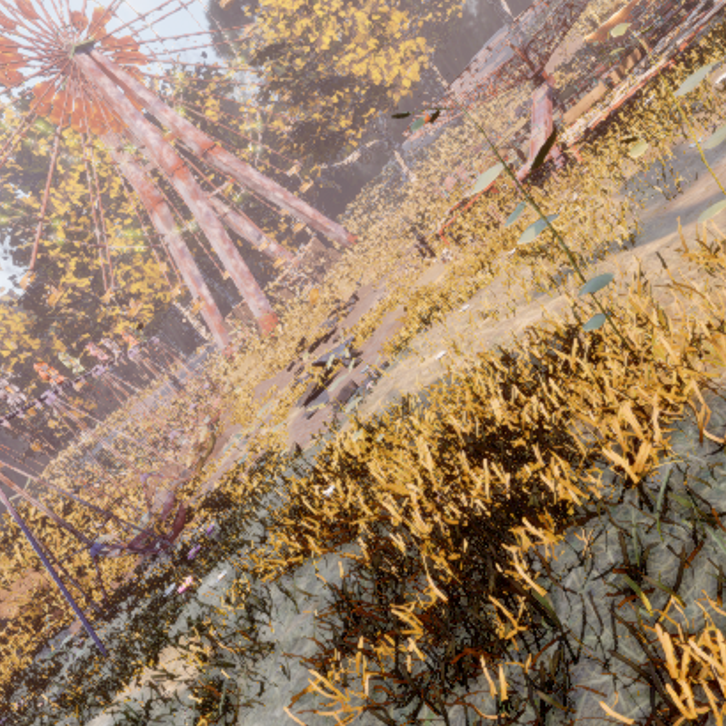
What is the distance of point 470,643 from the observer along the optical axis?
3847 mm

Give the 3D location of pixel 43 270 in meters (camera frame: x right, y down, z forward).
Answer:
(-29.37, -8.22, 56.19)

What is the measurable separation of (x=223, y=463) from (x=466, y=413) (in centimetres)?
1802

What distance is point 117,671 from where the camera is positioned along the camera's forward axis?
39.6 ft

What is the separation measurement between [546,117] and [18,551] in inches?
1010

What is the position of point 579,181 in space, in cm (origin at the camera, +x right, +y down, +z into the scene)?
(577, -470, 1512)

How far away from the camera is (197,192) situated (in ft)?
169

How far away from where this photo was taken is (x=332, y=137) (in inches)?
1964

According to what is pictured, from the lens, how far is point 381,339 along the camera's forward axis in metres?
18.4

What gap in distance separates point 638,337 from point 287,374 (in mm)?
23870

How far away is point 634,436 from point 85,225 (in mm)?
61291

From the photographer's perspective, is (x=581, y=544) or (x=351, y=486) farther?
(x=351, y=486)

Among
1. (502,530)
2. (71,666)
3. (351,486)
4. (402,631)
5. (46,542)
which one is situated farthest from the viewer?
(46,542)

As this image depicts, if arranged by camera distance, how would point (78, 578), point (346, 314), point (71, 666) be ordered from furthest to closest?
point (346, 314) > point (78, 578) > point (71, 666)

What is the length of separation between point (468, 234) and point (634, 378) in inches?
639

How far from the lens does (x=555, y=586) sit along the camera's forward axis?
3.69 m

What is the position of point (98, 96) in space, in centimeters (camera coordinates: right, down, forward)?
(-2309, -2312, 5483)

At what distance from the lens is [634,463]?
3674 millimetres

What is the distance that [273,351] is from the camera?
40938 mm

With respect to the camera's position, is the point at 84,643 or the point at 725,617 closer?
the point at 725,617

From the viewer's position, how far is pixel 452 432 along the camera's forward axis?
6.04 metres

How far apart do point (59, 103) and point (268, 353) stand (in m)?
28.2

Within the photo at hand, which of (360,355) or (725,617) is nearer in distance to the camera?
(725,617)
